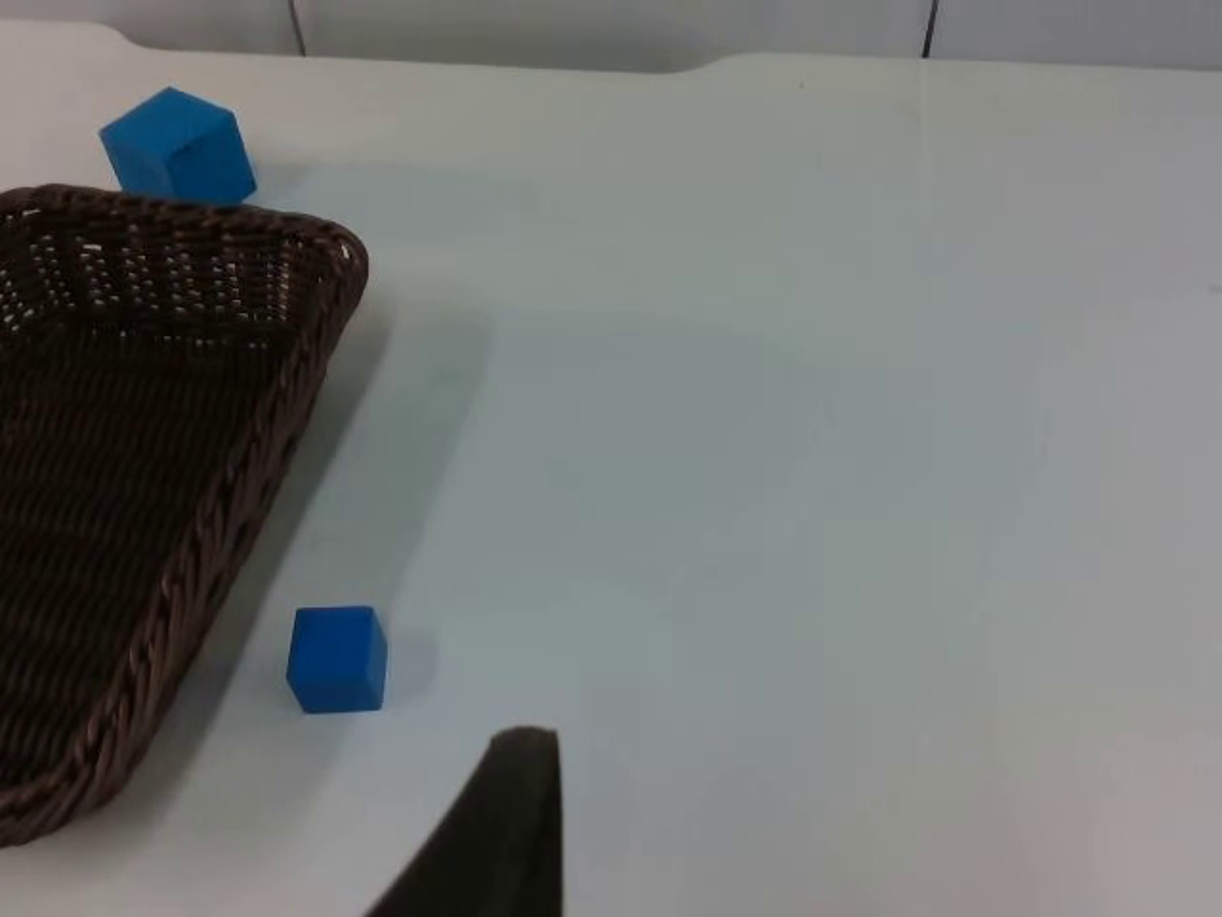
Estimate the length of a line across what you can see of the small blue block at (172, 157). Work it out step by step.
Physical size ~ 6.9 cm
Edge pixels: (119, 181), (238, 130)
Apparent size = sqrt((238 - 119)**2 + (181 - 130)**2) = 129 px
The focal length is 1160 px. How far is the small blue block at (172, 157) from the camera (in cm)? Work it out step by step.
Distance = focal length * physical size / apparent size = 1160 * 6.9 / 129 = 62.0 cm
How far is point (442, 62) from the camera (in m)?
0.760
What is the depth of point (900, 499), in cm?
51.4
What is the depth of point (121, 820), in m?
0.421
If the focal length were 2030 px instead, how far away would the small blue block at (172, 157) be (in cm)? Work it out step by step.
Distance = focal length * physical size / apparent size = 2030 * 6.9 / 129 = 108.6 cm
